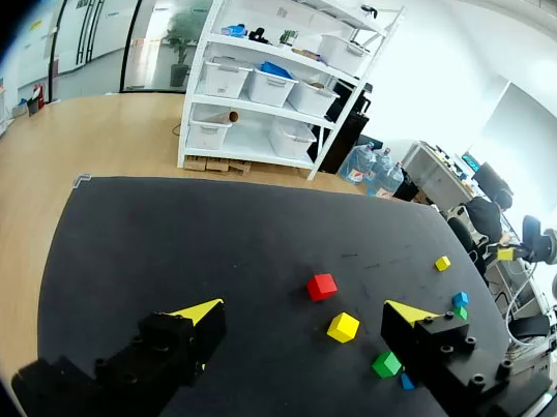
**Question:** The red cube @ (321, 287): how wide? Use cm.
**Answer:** Somewhere near 4 centimetres.

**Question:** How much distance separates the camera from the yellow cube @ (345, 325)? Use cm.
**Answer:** Close to 27 centimetres.

